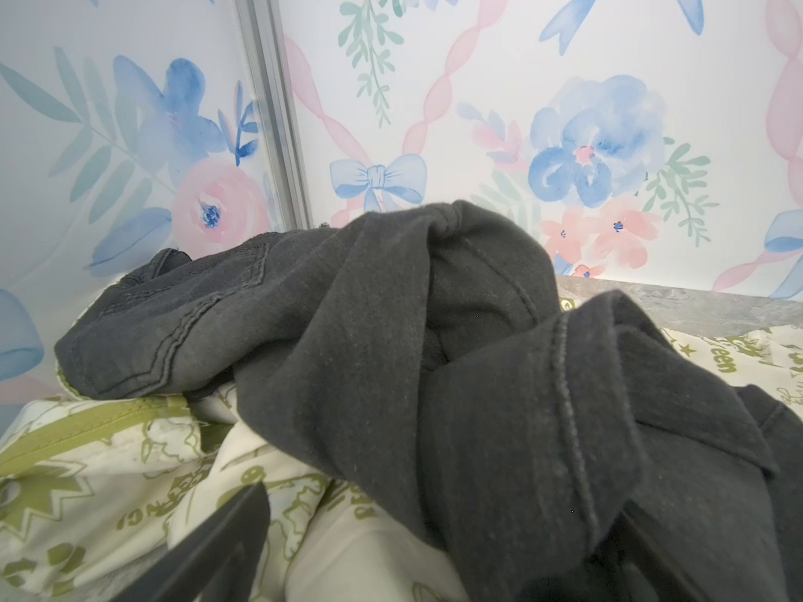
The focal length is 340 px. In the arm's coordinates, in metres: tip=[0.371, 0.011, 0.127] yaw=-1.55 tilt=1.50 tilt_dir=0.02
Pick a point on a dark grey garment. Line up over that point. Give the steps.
Dark grey garment: pixel (505, 415)
Spot straight below the gripper: (426, 510)
Gap right in the image ≈ 0.019 m
Gap up in the image ≈ 0.005 m
Image right, in the arm's axes = (cos(yaw), sin(yaw)) = (cos(-1.55), sin(-1.55)) = (0.021, -1.000)
Image up, in the arm's axes = (-sin(yaw), cos(yaw)) = (1.000, 0.021)
Move = gap right × image right + gap up × image up = 0.019 × (0.021, -1.000) + 0.005 × (1.000, 0.021) = (0.005, -0.019) m
Target = tip + move = (0.371, 0.011) + (0.005, -0.019) = (0.376, -0.008) m
Distance to move = √(0.005² + (-0.019)²) = 0.01965 m
Lined up already (within 0.02 m)? 0.01965 < 0.02, so yes
